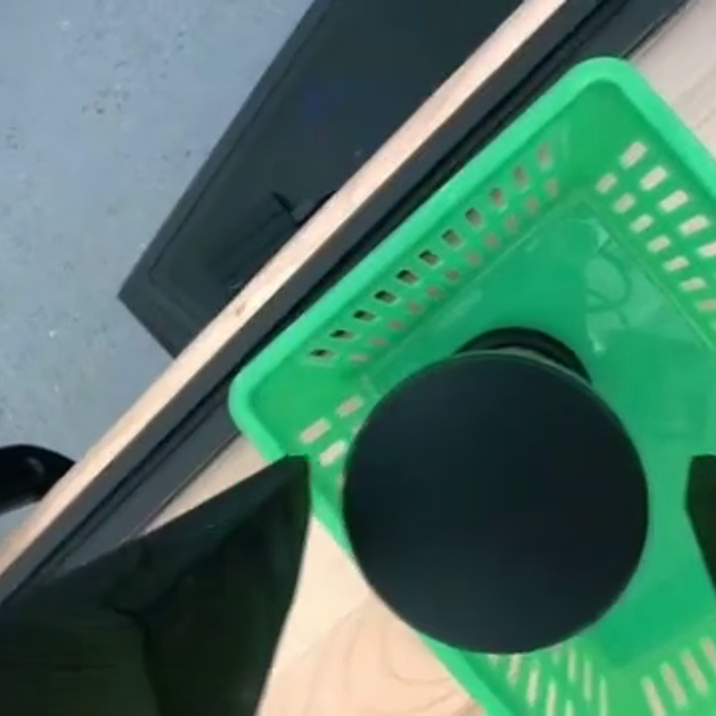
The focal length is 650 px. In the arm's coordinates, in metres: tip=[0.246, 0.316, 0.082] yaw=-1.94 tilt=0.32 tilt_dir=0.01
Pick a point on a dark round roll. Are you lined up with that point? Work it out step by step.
Dark round roll: at (496, 496)
Going straight down, the gripper lands at: (496, 477)
Error right in the picture ≈ 0.000 m
Error up in the picture ≈ 0.000 m
Picture right, in the arm's axes = (cos(yaw), sin(yaw)) = (cos(-1.94), sin(-1.94)) = (-0.361, -0.933)
Picture up, in the arm's axes = (-sin(yaw), cos(yaw)) = (0.933, -0.361)
Move = error right * picture right + error up * picture up = 0.000 * (-0.361, -0.933) + 0.000 * (0.933, -0.361) = (0.000, 0.000) m
Target = tip + move = (0.246, 0.316) + (0.000, 0.000) = (0.246, 0.316) m
Distance to move = sqrt(0.000^2 + 0.000^2) = 0.000 m
Lined up (within 0.02 m)? 0.000 < 0.02, so yes
